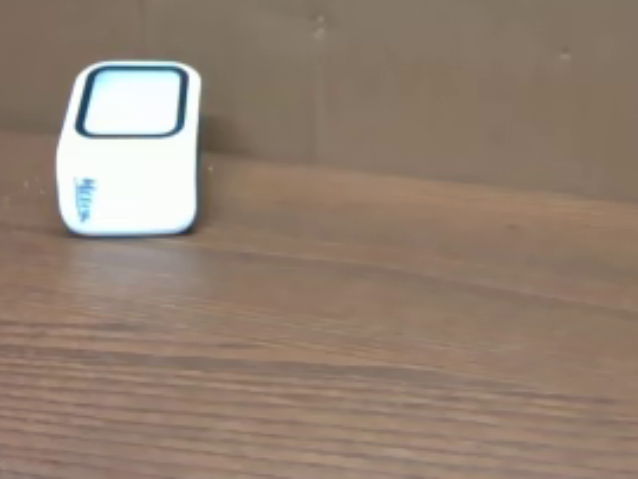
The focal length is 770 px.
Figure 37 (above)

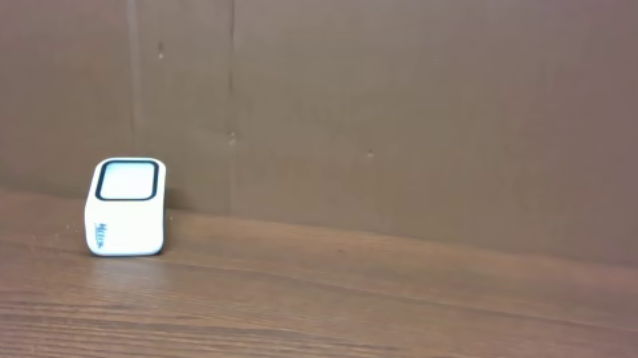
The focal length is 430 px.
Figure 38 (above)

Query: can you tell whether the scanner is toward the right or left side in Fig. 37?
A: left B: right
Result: A
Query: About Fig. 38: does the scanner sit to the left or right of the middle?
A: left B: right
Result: A
